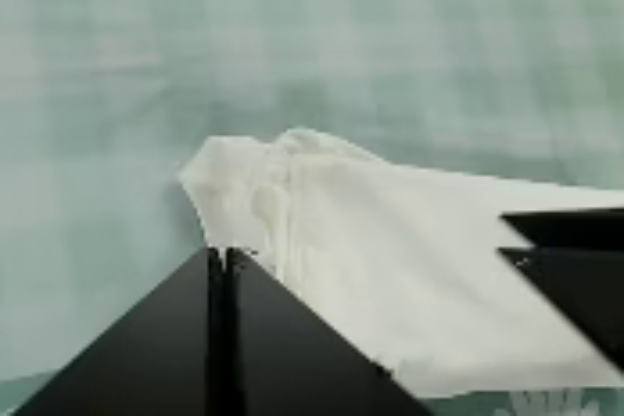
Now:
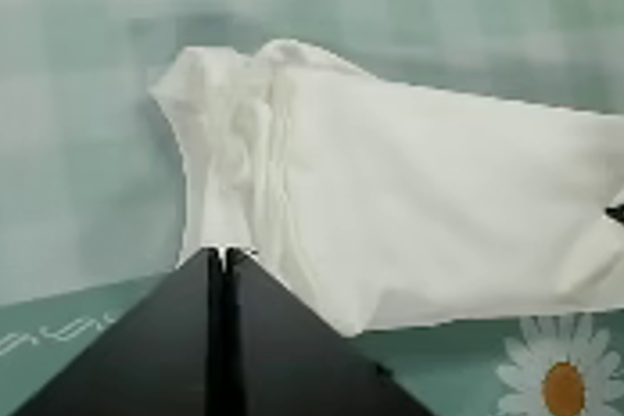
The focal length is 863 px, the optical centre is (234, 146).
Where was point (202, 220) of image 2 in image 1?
hidden
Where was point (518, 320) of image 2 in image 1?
[509, 394]
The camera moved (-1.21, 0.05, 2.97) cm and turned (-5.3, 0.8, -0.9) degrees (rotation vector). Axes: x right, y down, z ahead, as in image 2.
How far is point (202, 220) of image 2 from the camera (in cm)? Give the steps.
In image 1: hidden, so can't triangulate
Depth ≈ 48.2 cm
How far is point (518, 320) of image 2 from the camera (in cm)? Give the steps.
In image 1: (509, 394)
Lens distortion: small
With the camera's turn undone = (509, 394) rotated by (5.3, -0.8, 0.9) degrees = (487, 313)
Disparity in x = 487 - 518 = -31 px
Pixels from centre = 487 - 234 = 253 px
Depth = (focal length · move right - pixels from centre · move ahead) / disparity = (863 · (-1.21) - 253 · 2.97) / (-31) = (-1044.23 - 751.41) / (-31) = -1795.64 / (-31) = 57.9 cm
